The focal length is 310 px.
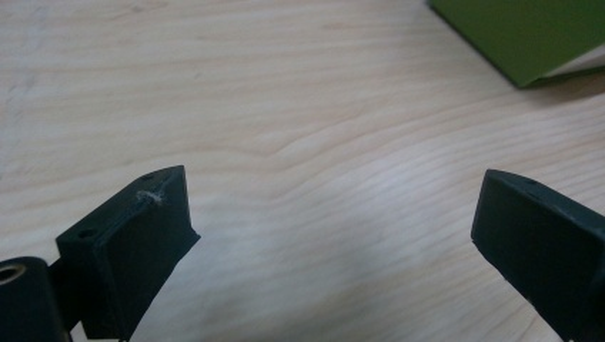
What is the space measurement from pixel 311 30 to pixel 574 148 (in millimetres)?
180

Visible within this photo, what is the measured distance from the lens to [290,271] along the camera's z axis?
0.403 ft

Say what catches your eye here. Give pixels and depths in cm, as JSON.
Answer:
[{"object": "box", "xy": [532, 34], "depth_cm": 18.4}]

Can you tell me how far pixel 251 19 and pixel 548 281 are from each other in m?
0.229

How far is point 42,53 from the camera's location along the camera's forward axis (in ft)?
0.611

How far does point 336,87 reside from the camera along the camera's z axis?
7.47 inches

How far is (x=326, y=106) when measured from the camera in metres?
0.179

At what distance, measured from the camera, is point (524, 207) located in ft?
0.219

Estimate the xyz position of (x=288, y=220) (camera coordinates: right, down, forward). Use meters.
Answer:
(-0.005, 0.022, 0.136)

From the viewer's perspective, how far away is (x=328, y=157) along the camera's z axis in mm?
157

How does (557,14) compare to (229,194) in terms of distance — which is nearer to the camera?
(229,194)

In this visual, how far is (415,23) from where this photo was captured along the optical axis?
24.2 centimetres

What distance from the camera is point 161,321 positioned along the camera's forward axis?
0.109 metres

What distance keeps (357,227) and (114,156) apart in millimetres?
119

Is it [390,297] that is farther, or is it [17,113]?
[17,113]

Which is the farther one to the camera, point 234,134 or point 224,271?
point 234,134

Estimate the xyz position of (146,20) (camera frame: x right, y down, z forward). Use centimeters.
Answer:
(-10.8, -10.5, 21.5)

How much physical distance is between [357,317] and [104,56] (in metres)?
0.204
